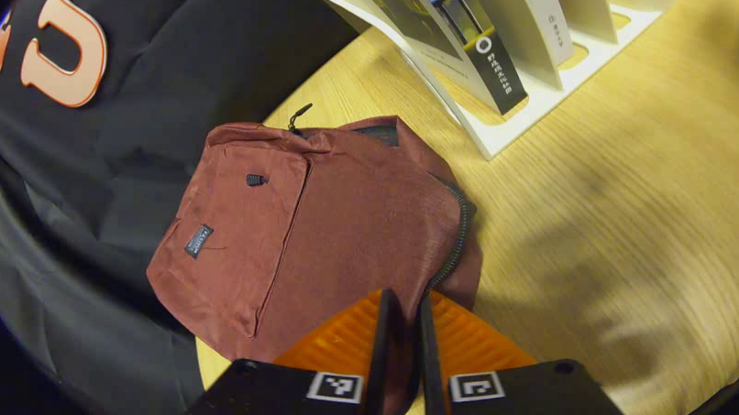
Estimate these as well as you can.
Question: Depth-wise, which is further back, the spot at <463, 174> or the spot at <299, 211>?
Answer: The more distant is the spot at <299, 211>.

Question: which is nearer, the spot at <572, 169> or the spot at <439, 316>
Answer: The spot at <439, 316> is closer.

Question: From this vantage point, how far off is the spot at <601, 308>?
Answer: Roughly 124 millimetres.

Question: The spot at <396, 235> and the spot at <463, 174>: distance?
Answer: Close to 90 millimetres.

